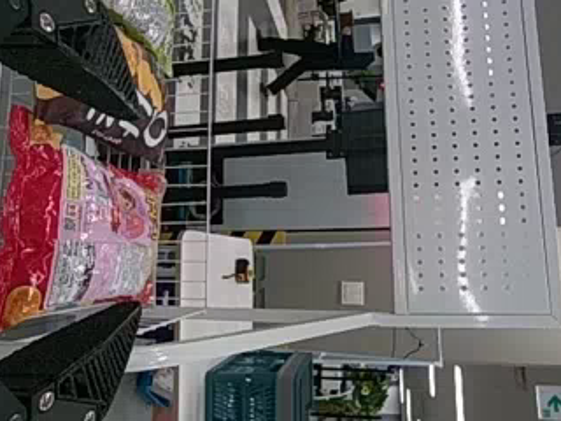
Which sits in front relative to the camera, point (370, 286) or point (412, 288)? Reply in plain English.
Should be point (412, 288).
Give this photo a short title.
Gripper reaching for snack bags
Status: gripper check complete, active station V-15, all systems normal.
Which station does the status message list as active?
V-15
Estimate the distance from the camera to the red-and-pink snack bag at (79, 232). No need to be exact. Reply in plain English.
I'd say 34cm.
Estimate the camera's range to point (484, 220). No need to be exact. Reply in plain English.
46cm, roughly.
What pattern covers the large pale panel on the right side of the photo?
It is covered with rows of small round holes.
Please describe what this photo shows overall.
The view is turned on its side, with black gripper fingers at the left edge near several packaged snack bags on a wire rack. A pale metal panel fills much of the right side, and an indoor space with other equipment and a plant can be seen behind.
Is point (241, 316) in front of point (44, 142), as seen from the camera?
Nope.
